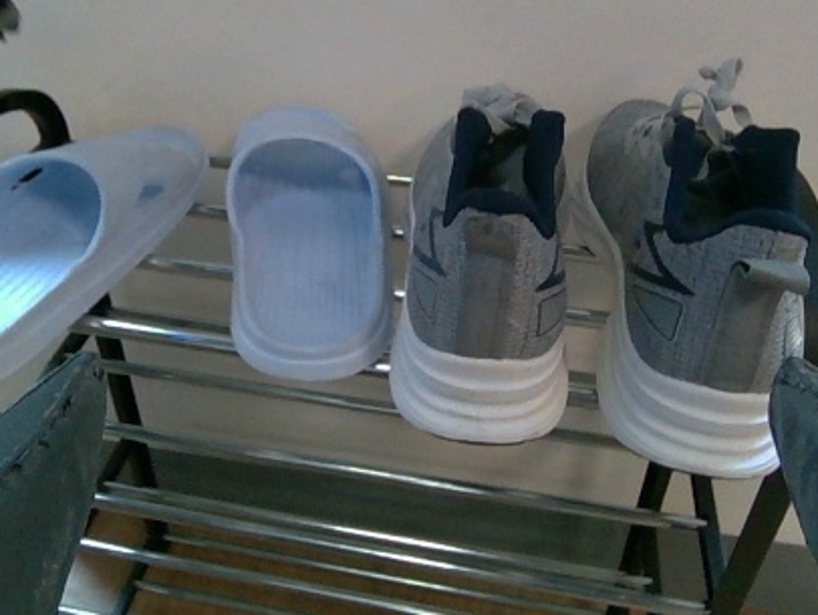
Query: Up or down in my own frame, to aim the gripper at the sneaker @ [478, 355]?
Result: down
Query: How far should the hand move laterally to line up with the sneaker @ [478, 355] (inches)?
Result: right 1.3 inches
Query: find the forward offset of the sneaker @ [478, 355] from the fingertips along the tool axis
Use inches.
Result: 6.9 inches
